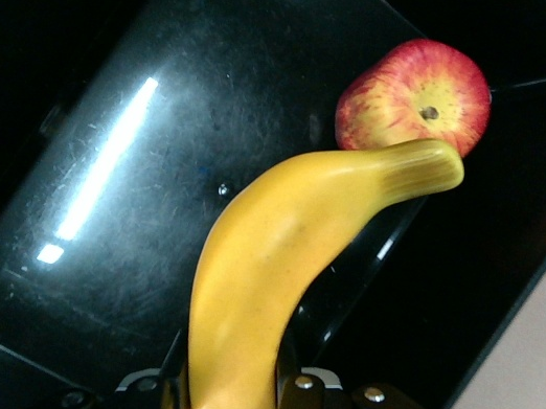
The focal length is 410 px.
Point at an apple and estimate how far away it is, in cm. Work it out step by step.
Position in the image: (414, 94)
Edges: (346, 91), (491, 100)
Size in pixels = sqrt((491 - 346)^2 + (100 - 91)^2) = 145 px
Real size: about 7.1 cm
Distance from the camera = focal length * real size / size in pixels = 410 * 7.1 / 145 = 20.1 cm
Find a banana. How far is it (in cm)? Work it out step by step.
Position in the image: (281, 290)
Edges: (190, 401), (377, 149)
Size in pixels = sqrt((377 - 190)^2 + (401 - 149)^2) = 314 px
Real size: about 10.4 cm
Distance from the camera = focal length * real size / size in pixels = 410 * 10.4 / 314 = 13.6 cm
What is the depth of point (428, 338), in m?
0.201
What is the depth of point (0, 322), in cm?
23.9
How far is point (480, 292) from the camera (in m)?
0.189
